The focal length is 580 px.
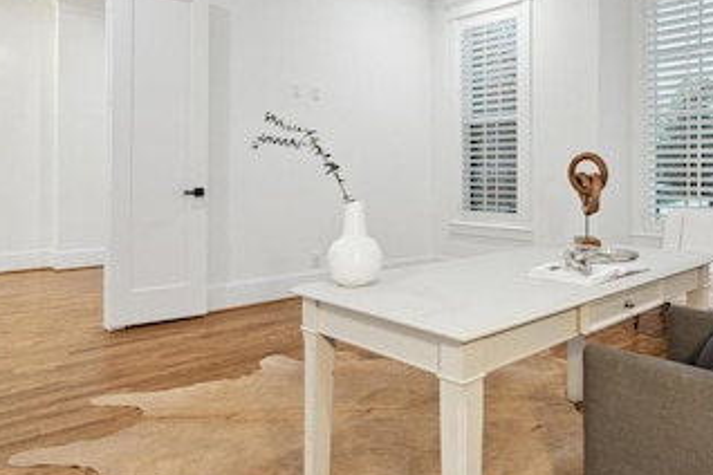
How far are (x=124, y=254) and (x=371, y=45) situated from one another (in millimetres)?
2801

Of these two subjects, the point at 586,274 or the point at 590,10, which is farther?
the point at 590,10

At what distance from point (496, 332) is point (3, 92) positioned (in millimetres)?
7021

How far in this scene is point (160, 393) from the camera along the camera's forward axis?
126 inches

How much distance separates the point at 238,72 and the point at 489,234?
8.54 feet

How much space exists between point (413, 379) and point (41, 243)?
548 cm

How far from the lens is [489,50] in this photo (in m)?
5.28

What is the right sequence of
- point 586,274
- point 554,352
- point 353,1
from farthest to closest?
point 353,1
point 554,352
point 586,274

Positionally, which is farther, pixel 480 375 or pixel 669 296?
pixel 669 296

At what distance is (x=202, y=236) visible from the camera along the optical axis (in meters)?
4.66

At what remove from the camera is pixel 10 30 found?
6898 millimetres

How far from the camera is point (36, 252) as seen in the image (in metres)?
7.18

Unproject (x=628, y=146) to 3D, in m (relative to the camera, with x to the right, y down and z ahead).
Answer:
(2.28, -0.75, 4.45)

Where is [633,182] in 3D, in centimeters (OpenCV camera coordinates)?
(230, -45, 444)

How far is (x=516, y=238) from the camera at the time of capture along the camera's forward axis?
205 inches

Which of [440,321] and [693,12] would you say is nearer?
[440,321]

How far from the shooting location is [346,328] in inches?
64.3

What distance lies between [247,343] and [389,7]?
3489 mm

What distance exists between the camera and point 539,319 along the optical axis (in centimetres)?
142

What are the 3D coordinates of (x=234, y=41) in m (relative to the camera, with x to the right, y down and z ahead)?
(-0.90, -1.57, 4.83)

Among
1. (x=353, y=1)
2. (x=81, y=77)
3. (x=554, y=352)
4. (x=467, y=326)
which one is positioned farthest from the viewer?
(x=81, y=77)

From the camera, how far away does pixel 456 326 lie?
1296mm

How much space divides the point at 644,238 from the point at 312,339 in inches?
142
